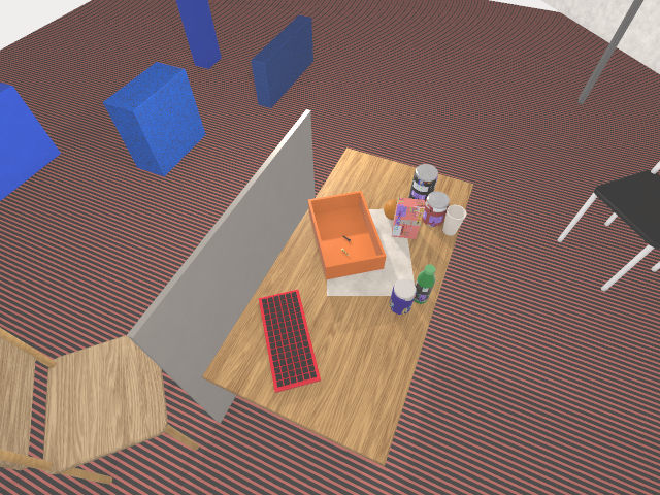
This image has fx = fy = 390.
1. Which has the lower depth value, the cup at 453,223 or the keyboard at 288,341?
The keyboard.
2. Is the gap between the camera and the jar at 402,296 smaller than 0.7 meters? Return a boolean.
False
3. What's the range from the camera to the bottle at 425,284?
~1.15 meters.
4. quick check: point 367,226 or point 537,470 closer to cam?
Point 367,226.
